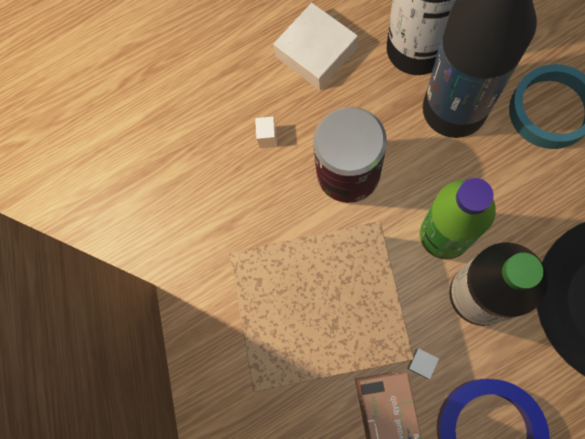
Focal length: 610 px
[request] What distance separates the cube located at <423, 363> from the camera, in cm?
[reply] ~63.8 cm.
[request] Between the surface at <339, 198> and the surface at <493, 284>, what's closest to the camera?
[reply] The surface at <493, 284>.
[request] What's the range from the camera to the surface at <59, 263>, in cm?
[reply] ~45.3 cm.
[request] Give me the range from the camera to the surface at <499, 265>. [cm]
[reply] ~53.9 cm.
